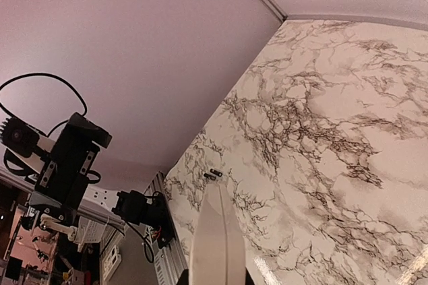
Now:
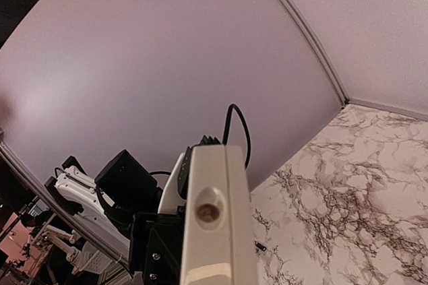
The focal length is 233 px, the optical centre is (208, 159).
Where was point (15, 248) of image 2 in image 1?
[27, 251]
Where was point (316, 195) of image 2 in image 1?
[259, 112]
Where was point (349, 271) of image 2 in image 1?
[296, 180]
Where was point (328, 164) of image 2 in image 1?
[268, 81]
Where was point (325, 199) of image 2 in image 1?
[268, 115]
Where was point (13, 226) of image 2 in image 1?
[18, 230]
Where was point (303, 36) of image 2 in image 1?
out of view
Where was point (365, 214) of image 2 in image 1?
[306, 122]
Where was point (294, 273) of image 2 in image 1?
[248, 191]
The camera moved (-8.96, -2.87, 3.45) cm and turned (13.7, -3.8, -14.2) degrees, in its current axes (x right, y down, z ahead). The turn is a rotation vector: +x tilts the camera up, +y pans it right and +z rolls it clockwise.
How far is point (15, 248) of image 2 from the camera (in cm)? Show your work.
Same point in image 1: (27, 251)
Lens distortion: too large to triangulate
Estimated depth ≈ 250.7 cm
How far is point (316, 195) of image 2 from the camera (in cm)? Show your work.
Same point in image 1: (259, 112)
Lens distortion: too large to triangulate
Estimated depth ≈ 51.3 cm
